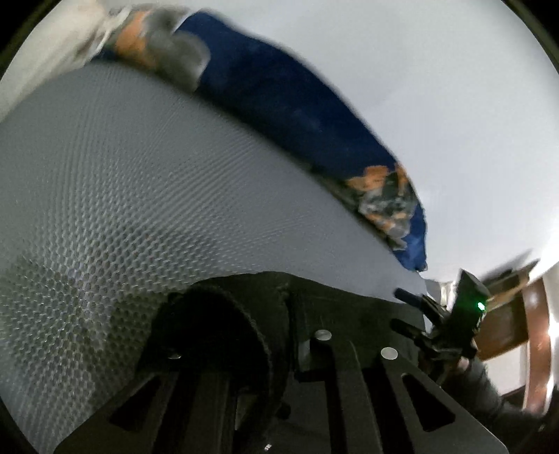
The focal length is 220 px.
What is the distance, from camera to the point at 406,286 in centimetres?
51.9

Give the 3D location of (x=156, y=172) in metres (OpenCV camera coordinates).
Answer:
(-0.096, -0.049, 0.144)

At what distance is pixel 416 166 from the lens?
381mm

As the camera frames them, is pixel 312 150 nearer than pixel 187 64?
No

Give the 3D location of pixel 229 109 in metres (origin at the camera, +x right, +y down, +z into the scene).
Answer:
(-0.055, -0.140, 0.207)

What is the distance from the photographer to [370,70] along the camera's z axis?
23.3 cm

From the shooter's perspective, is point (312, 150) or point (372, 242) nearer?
point (312, 150)

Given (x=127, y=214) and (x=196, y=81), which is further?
(x=196, y=81)

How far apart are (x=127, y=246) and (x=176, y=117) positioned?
0.132 m

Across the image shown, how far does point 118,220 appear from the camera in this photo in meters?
0.115

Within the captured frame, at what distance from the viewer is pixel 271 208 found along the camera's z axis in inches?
8.89

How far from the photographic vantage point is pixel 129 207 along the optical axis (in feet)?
0.400

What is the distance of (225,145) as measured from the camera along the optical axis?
0.674 ft

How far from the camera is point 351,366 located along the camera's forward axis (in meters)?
0.062

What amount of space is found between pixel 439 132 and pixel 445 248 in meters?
0.567

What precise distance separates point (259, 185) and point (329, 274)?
137 millimetres

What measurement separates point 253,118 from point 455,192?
0.534 meters
